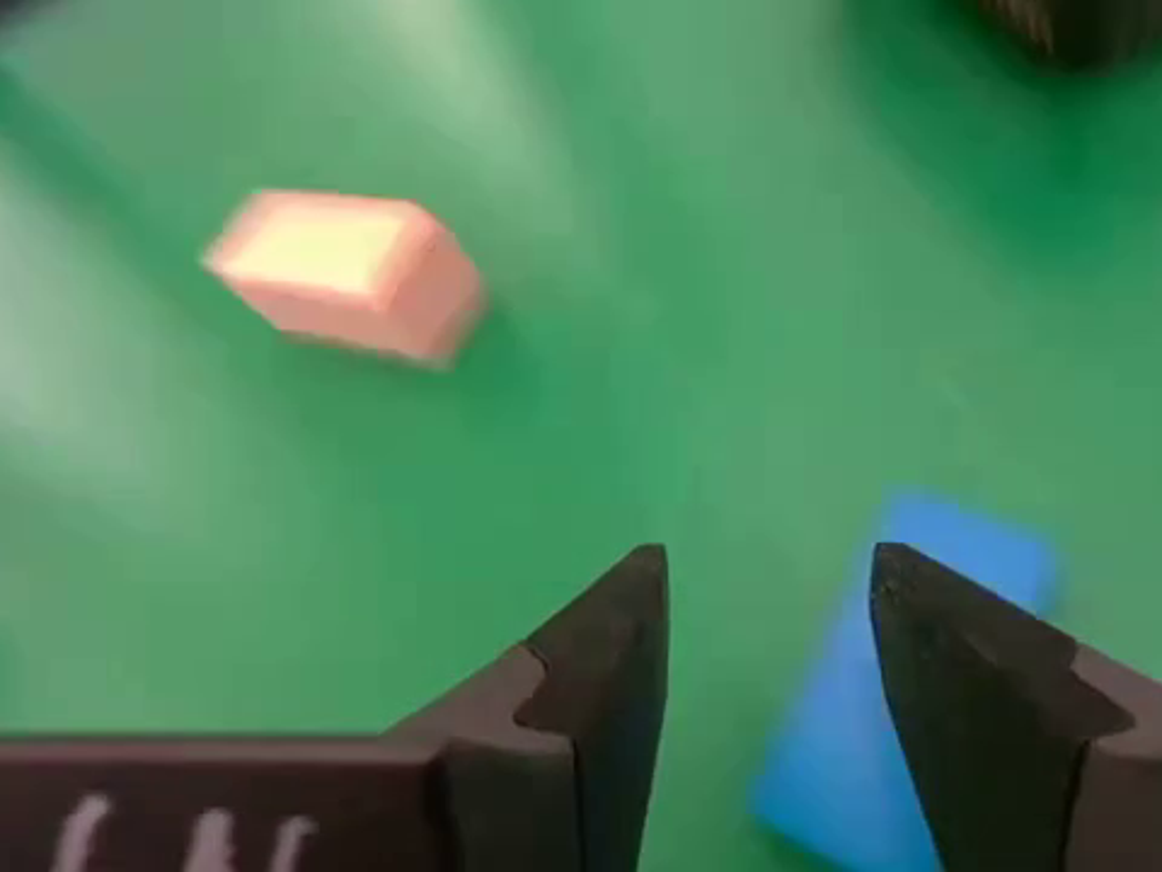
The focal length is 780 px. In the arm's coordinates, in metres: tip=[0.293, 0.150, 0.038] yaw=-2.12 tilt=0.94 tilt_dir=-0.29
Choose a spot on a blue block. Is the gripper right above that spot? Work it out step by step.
Blue block: pixel (836, 798)
Where the gripper would land: (813, 636)
Offset right in the picture ≈ 0.002 m
Offset up in the picture ≈ -0.027 m
Picture right, in the arm's axes = (cos(yaw), sin(yaw)) = (cos(-2.12), sin(-2.12)) = (-0.522, -0.853)
Picture up, in the arm's axes = (-sin(yaw), cos(yaw)) = (0.853, -0.522)
Move = offset right · picture right + offset up · picture up = 0.002 · (-0.522, -0.853) + (-0.027) · (0.853, -0.522) = (-0.024, 0.012) m
Goal = tip + move = (0.293, 0.150) + (-0.024, 0.012) = (0.269, 0.162) m
Length of the move = √((-0.024)² + 0.012²) = 0.027 m
Lined up (within 0.02 m)? 0.027 ≥ 0.02, so no
